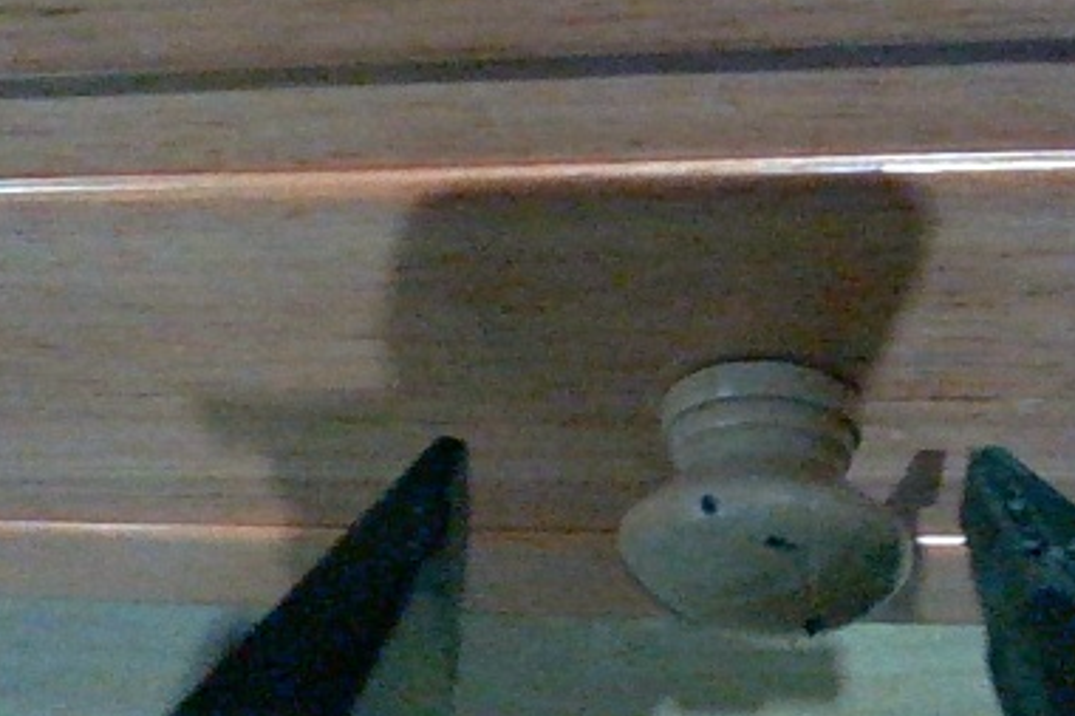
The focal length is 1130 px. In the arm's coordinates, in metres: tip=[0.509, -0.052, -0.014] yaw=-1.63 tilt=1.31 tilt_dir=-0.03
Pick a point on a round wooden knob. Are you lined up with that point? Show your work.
Round wooden knob: at (768, 510)
Spot straight below the gripper: (709, 486)
Gap right in the picture ≈ 0.005 m
Gap up in the picture ≈ -0.009 m
Picture right, in the arm's axes = (cos(yaw), sin(yaw)) = (cos(-1.63), sin(-1.63)) = (-0.059, -0.998)
Picture up, in the arm's axes = (-sin(yaw), cos(yaw)) = (0.998, -0.059)
Move = gap right × picture right + gap up × picture up = 0.005 × (-0.059, -0.998) + (-0.009) × (0.998, -0.059) = (-0.009, -0.004) m
New position = tip + move = (0.509, -0.052) + (-0.009, -0.004) = (0.500, -0.056) m
Distance to move = √((-0.009)² + (-0.004)²) = 0.010 m
Lined up (within 0.02 m)? 0.010 < 0.02, so yes
